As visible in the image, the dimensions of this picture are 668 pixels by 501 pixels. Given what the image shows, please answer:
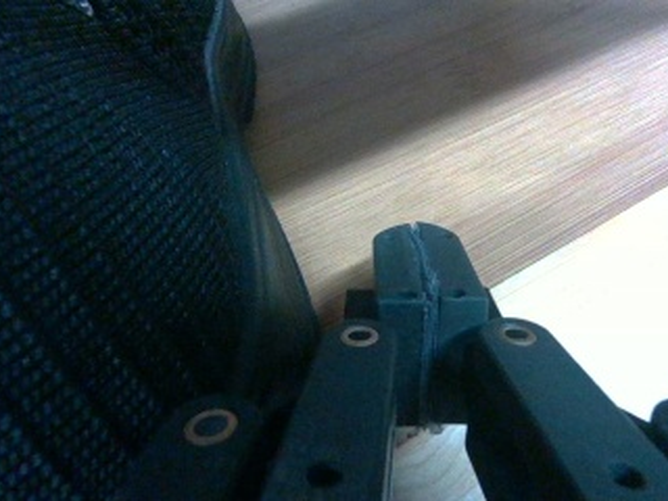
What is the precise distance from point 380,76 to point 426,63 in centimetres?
1.8

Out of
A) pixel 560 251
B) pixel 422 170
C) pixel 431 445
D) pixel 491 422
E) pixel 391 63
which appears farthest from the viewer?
pixel 391 63

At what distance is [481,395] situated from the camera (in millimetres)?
66

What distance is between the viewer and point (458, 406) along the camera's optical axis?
0.076 meters

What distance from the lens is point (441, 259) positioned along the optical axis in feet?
0.270

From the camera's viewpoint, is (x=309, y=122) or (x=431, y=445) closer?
(x=431, y=445)

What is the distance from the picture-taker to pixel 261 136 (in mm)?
157

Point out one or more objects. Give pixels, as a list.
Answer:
- black mesh shoe (61, 241)

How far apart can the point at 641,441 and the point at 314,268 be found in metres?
0.089

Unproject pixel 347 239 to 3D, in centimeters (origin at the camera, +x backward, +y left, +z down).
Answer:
(-12.9, -0.4, -0.3)

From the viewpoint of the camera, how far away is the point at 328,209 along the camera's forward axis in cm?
13.5

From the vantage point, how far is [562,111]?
0.146m

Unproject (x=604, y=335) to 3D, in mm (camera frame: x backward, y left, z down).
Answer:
(-107, -67, 21)

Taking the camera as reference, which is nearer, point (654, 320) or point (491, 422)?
point (491, 422)

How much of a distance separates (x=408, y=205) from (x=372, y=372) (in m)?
0.079

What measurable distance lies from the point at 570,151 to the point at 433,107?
4.8 cm

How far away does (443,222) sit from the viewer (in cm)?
12.8

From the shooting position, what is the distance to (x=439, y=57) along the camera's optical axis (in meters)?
0.170
